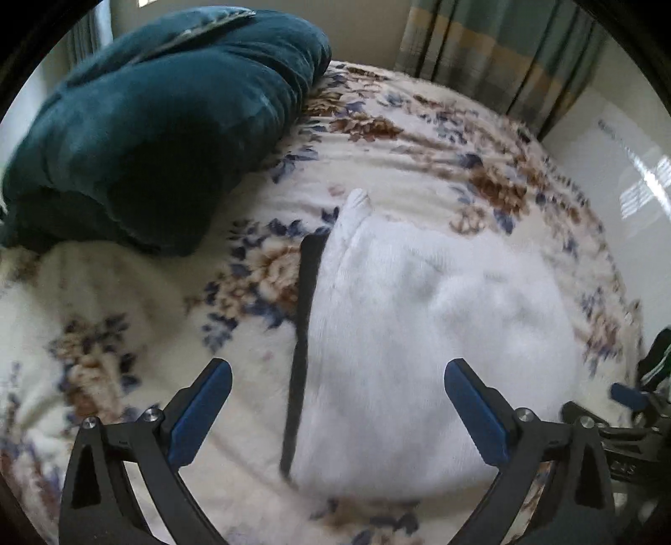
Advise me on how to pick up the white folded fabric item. Pinch a raised fold of the fabric gently and lift it slowly so it stays folded.
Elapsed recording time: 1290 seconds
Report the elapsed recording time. 1290 seconds
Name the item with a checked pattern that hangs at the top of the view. a curtain
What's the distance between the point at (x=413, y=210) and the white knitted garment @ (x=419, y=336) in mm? 221 mm.
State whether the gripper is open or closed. open
